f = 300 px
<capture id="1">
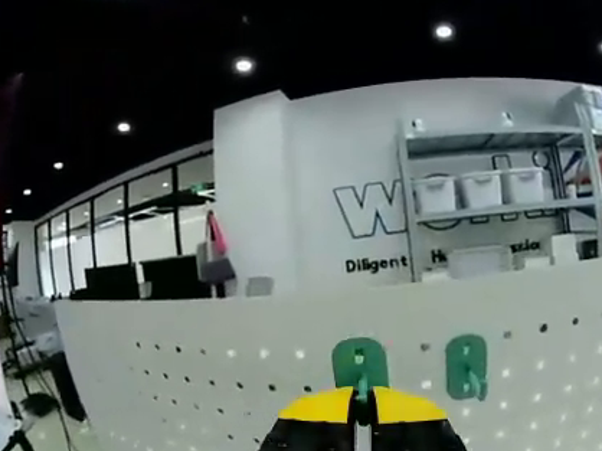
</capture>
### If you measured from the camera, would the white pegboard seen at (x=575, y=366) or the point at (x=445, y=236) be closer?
Looks like the white pegboard seen at (x=575, y=366).

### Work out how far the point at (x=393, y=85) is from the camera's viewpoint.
Its depth is about 254 cm.

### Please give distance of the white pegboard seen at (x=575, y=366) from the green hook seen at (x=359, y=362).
Best guess: 15 cm.

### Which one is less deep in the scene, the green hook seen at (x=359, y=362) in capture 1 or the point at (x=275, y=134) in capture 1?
The green hook seen at (x=359, y=362) in capture 1 sits closer.

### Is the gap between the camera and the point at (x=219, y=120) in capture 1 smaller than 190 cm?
no

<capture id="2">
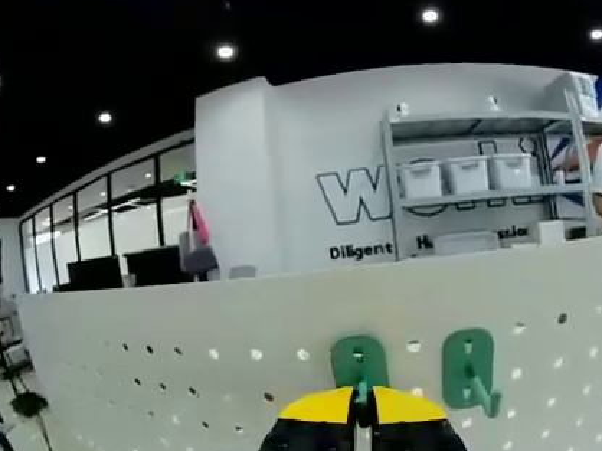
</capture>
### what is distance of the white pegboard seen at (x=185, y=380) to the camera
Looks like 16 cm.

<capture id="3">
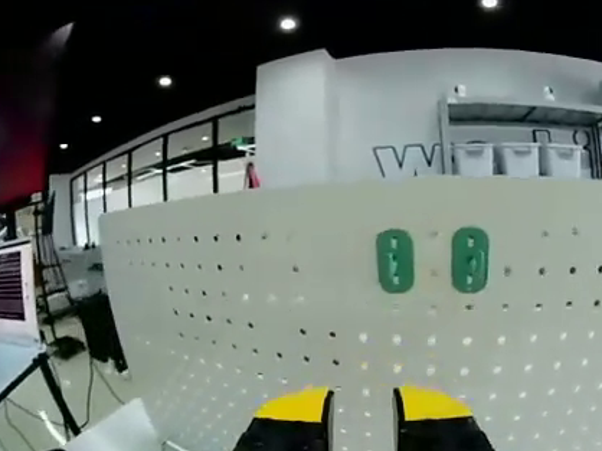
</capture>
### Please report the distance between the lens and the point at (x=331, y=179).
258 cm.

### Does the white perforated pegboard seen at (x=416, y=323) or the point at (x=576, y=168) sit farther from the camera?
The point at (x=576, y=168).

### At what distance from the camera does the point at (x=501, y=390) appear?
Approximately 17 cm.

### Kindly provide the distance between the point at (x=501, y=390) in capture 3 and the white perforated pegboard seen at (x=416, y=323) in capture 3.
Just about 9 cm.

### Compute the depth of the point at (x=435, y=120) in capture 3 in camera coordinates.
It's 232 cm away.

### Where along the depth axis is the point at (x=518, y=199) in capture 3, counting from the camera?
Roughly 16 cm from the viewpoint.

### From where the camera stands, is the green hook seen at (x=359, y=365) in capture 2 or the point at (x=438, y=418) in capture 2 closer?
That's the point at (x=438, y=418) in capture 2.

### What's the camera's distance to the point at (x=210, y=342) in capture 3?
Somewhere near 28 cm.

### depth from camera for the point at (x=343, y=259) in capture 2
The camera is 255 cm from the point at (x=343, y=259) in capture 2.

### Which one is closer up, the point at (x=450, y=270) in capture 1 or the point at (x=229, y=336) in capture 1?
It looks like the point at (x=229, y=336) in capture 1 is nearer.

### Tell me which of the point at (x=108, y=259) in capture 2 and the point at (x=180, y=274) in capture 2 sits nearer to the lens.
Should be the point at (x=108, y=259) in capture 2.

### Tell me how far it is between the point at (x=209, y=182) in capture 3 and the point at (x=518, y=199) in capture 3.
Around 411 cm, point to point.

